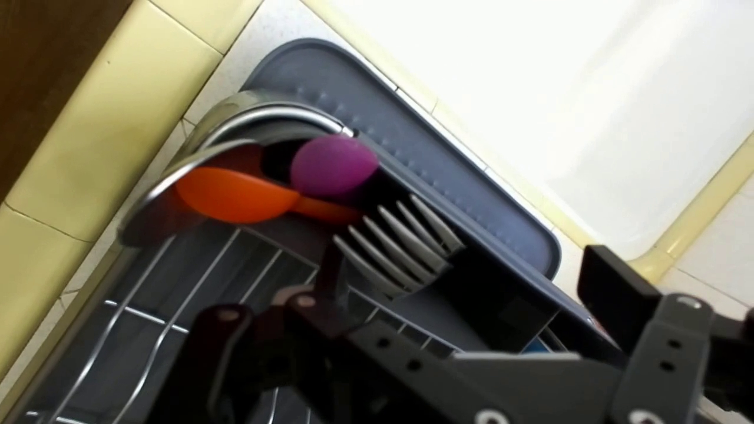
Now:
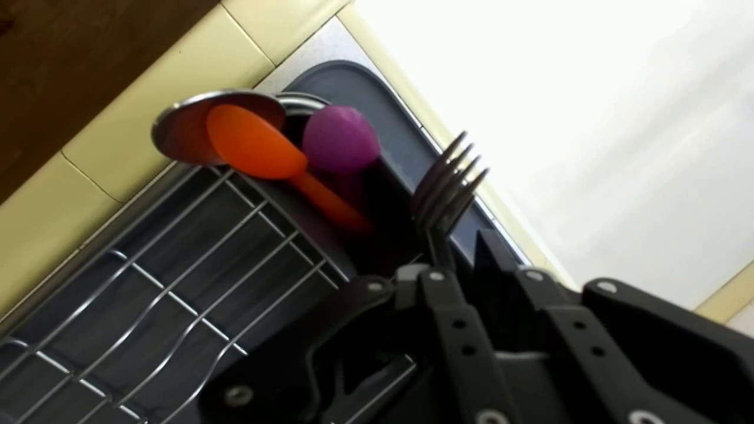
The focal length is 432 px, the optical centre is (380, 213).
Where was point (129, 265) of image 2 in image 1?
[122, 310]
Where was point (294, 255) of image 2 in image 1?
[292, 259]
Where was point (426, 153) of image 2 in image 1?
[408, 119]
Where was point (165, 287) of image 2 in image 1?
[166, 322]
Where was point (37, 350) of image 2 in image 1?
[56, 416]
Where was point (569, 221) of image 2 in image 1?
[553, 142]
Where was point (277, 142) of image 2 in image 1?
[266, 189]
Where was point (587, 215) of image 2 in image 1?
[569, 133]
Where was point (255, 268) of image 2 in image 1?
[256, 280]
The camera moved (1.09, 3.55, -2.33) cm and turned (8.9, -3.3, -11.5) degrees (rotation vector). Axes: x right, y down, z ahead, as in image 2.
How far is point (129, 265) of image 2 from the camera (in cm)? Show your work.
Match in image 1: (122, 310)
Lens distortion: small
Corrected for the turn = (122, 310) rotated by (-8.9, 3.3, 11.5) degrees = (125, 326)
Shift in y = 326 − 265 = 61 px
Pixels from centre = 326 − 213 = 113 px
Depth = (focal length × move down − pixels from centre × move ahead) / shift = (432 × 3.55 − 113 × (-2.33)) / 61 = (1533.6 − (-263.29)) / 61 = 1796.89 / 61 = 29.5 cm
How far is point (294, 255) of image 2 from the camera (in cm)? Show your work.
Match in image 1: (292, 259)
Lens distortion: small
Corrected for the turn = (292, 259) rotated by (-8.9, 3.3, 11.5) degrees = (301, 311)
Shift in y = 311 − 255 = 56 px
Pixels from centre = 311 − 213 = 98 px
Depth = (focal length × move down − pixels from centre × move ahead) / shift = (432 × 3.55 − 98 × (-2.33)) / 56 = (1533.6 − (-228.34)) / 56 = 1761.94 / 56 = 31.5 cm
